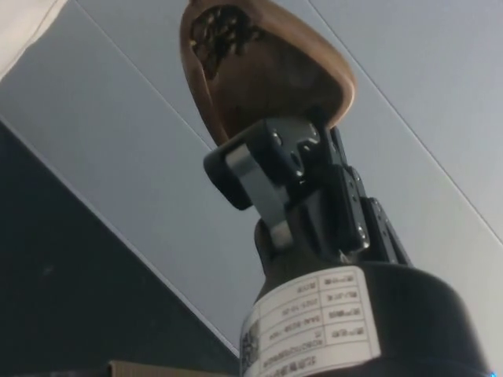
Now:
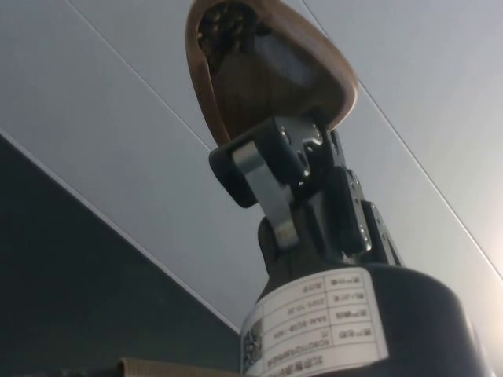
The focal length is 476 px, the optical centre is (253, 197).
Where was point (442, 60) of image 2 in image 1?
out of view
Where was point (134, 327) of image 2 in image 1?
out of view
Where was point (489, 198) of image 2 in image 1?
out of view
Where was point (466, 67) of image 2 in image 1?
out of view
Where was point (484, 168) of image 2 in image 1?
out of view
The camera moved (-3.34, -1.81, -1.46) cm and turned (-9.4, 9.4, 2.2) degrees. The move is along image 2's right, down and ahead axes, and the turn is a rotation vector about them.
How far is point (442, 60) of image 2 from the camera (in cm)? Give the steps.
In image 1: out of view, so can't triangulate
Estimated depth ≈ 82.1 cm
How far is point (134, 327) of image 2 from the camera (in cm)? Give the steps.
In image 1: out of view, so can't triangulate
Estimated depth ≈ 117.5 cm
